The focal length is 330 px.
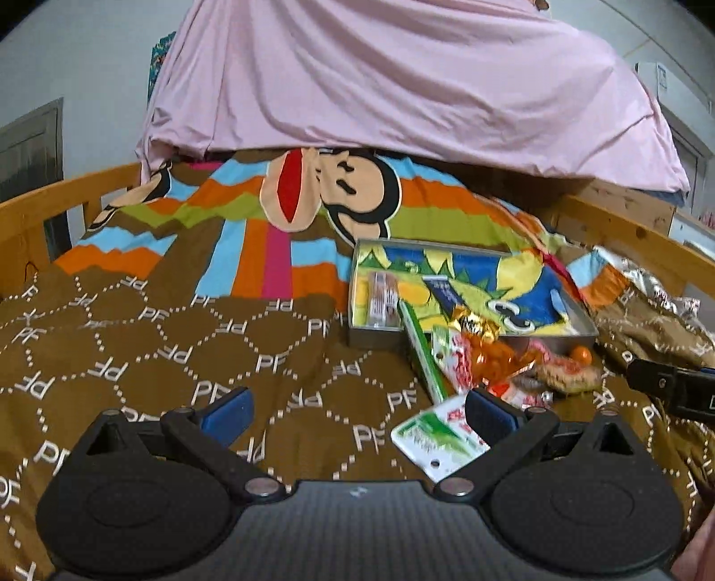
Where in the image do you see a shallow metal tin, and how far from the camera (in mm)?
(371, 340), 382 mm

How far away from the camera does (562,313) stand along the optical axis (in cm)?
45.8

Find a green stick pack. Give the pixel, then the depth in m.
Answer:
[422, 355], 0.335 m

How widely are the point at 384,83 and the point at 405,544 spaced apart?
34.75 inches

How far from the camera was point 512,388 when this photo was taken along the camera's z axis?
1.074 feet

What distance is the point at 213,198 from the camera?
57.5 cm

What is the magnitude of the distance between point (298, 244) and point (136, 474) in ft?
1.586

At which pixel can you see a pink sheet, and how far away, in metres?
[402, 81], 0.668 metres

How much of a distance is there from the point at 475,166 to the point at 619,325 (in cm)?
61.3

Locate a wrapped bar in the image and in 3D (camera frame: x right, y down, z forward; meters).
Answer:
(381,298), at (0.026, -0.016, 0.427)

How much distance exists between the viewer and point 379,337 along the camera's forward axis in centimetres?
38.0

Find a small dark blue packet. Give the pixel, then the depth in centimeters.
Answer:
[443,292], 49.4 centimeters

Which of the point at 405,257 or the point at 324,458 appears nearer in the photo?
the point at 324,458

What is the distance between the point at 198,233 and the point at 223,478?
0.515 meters

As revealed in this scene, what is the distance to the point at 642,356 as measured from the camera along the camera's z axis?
332mm

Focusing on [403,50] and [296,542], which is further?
[403,50]

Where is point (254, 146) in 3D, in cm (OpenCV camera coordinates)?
(-26.0, -40.1, 71.0)

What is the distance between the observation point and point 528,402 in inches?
12.04

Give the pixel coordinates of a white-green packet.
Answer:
[440,440]

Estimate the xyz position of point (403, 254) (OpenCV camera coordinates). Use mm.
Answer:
(77, -100, 587)

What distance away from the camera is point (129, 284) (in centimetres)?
33.6

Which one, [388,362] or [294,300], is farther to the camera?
[294,300]

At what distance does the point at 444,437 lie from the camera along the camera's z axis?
263 millimetres
